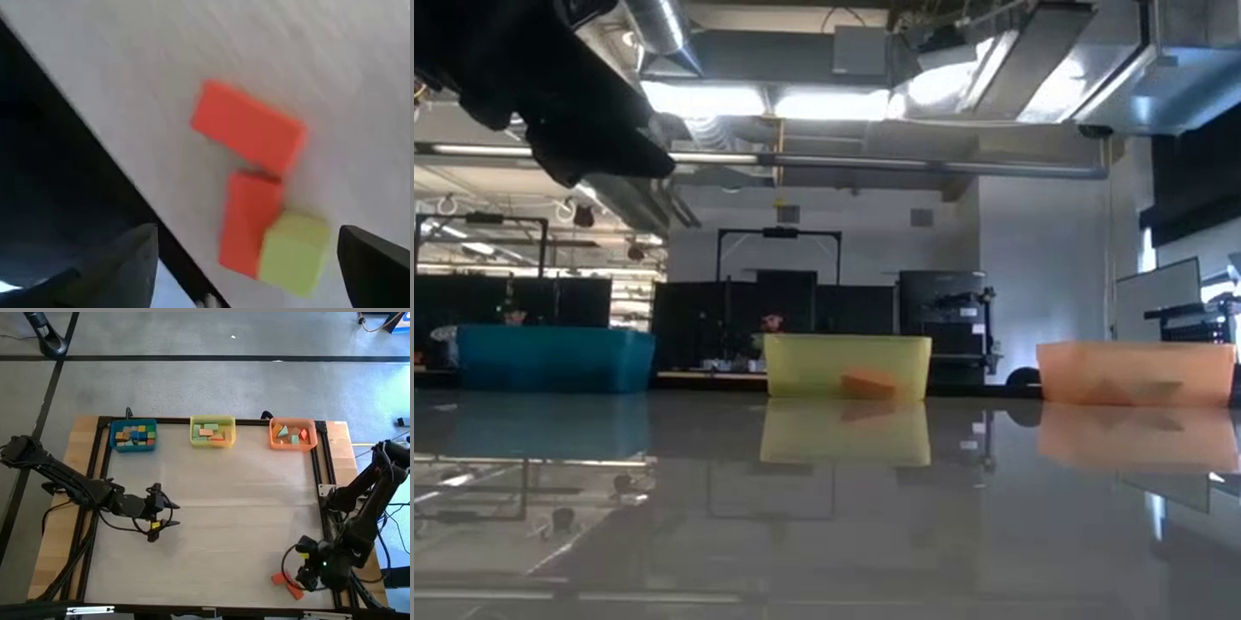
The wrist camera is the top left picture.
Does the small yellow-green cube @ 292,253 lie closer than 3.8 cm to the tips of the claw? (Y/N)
N.
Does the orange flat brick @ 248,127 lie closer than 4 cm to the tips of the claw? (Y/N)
N.
